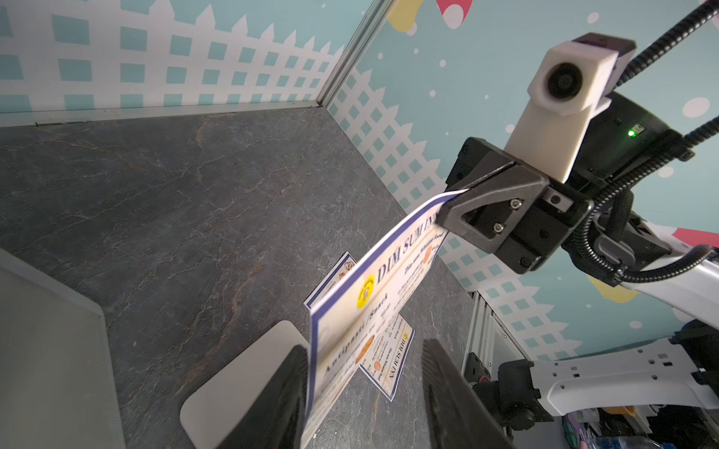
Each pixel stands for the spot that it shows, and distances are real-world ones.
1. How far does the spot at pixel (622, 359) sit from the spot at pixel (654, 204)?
13.3 inches
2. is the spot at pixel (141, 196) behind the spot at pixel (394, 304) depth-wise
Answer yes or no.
Yes
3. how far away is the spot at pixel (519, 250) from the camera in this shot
7.7 inches
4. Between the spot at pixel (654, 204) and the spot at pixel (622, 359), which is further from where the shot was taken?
The spot at pixel (654, 204)
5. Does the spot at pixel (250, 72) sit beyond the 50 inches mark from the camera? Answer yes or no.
No
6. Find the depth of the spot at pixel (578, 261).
9.9 inches
